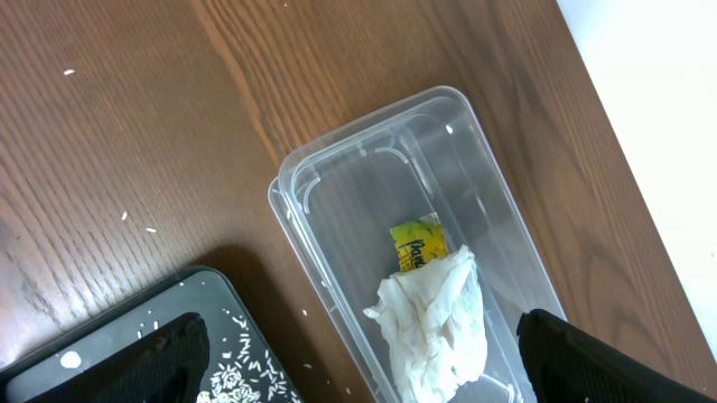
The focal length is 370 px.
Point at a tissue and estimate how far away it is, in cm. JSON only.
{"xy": [427, 312], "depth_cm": 29.7}
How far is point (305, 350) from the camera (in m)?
0.309
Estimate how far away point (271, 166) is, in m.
0.308
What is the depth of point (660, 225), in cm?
41.8
